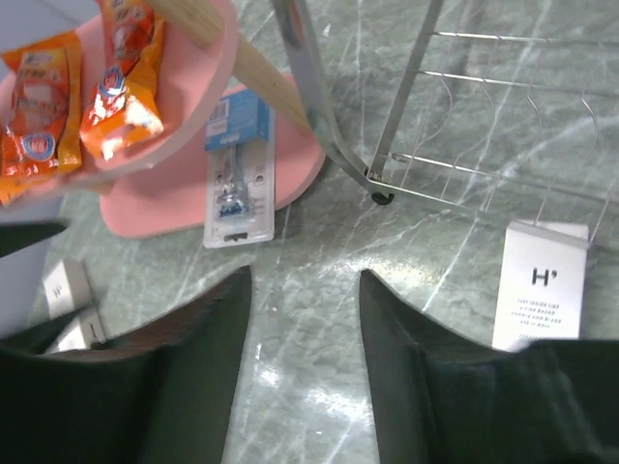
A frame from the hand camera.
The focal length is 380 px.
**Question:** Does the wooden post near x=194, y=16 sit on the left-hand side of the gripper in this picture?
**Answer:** Yes.

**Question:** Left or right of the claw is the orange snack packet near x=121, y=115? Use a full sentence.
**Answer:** The side of the gripper that the orange snack packet near x=121, y=115 is on is the left.

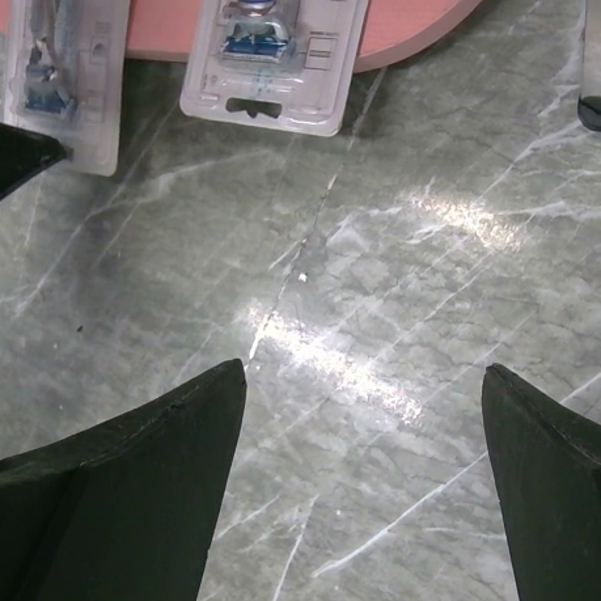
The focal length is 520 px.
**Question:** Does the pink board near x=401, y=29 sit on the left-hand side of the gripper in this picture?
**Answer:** No.

